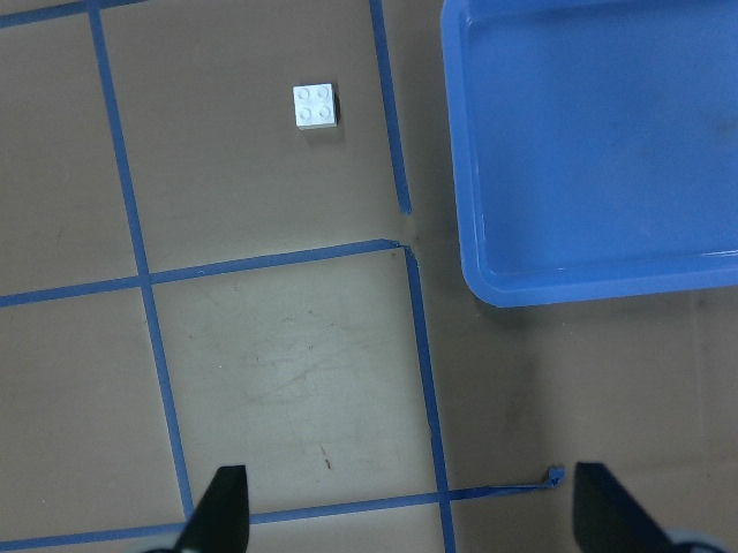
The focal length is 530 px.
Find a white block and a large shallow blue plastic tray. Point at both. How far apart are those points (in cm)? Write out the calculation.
White block: pixel (314, 98), depth ≈ 44.9 cm
Large shallow blue plastic tray: pixel (593, 108), depth ≈ 44.9 cm
Offset in the image plane ≈ 23.5 cm
Depth offset = 44.9 − 44.9 = 0.0 cm
Straight-line distance = √(offset in the image plane² + depth offset²) = √(23.5² + 0.0²) = 23.5 cm
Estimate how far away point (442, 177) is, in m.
0.46
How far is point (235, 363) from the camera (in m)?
0.49
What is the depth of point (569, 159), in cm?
45.5
